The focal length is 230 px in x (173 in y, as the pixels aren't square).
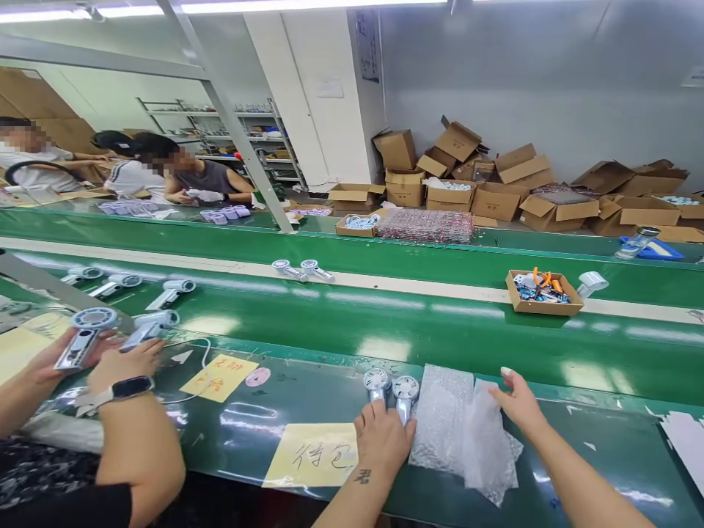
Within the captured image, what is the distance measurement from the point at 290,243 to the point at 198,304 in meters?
0.587

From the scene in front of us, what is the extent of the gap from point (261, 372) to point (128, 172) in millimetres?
2394

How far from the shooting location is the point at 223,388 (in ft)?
2.133

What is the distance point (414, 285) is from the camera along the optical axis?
859 millimetres

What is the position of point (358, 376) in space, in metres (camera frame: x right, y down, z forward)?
(0.021, 0.365, 0.582)

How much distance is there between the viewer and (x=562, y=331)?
579 mm

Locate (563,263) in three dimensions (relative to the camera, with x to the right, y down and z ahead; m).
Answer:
(1.118, -0.006, 0.973)

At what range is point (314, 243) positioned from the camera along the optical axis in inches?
53.69

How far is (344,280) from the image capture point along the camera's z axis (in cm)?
91.8

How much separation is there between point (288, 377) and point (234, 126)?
1.107 m

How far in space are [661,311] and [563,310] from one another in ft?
1.117

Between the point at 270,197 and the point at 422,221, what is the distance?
0.711 meters

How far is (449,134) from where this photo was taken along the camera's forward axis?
2.877 meters

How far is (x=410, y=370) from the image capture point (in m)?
0.557

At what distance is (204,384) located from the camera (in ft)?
2.211

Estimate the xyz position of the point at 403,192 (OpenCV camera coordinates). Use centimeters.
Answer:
(70.8, -131.5, 309.6)

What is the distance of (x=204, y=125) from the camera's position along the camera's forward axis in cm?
402.2

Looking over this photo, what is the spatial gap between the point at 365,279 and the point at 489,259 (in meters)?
0.692
